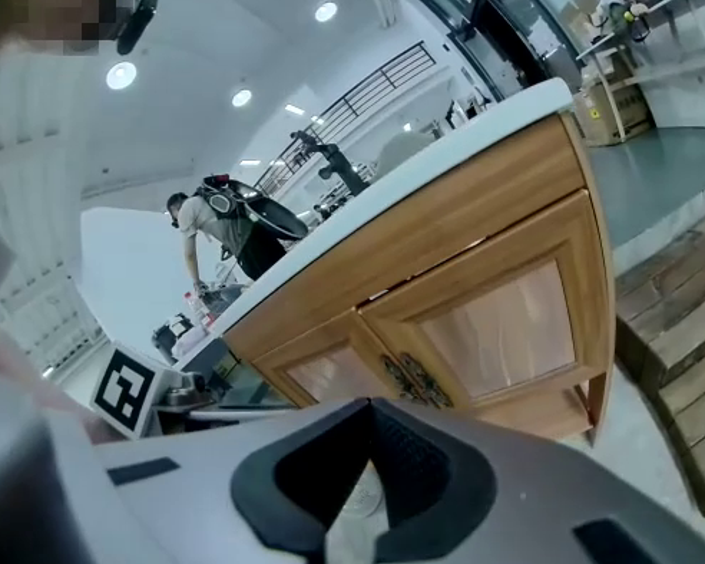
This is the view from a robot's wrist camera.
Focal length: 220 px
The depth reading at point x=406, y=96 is 4428 mm.
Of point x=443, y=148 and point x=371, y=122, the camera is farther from point x=371, y=122.
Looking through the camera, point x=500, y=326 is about 222 mm away.
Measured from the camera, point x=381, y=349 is 277 mm away.
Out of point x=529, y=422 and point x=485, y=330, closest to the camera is point x=485, y=330.
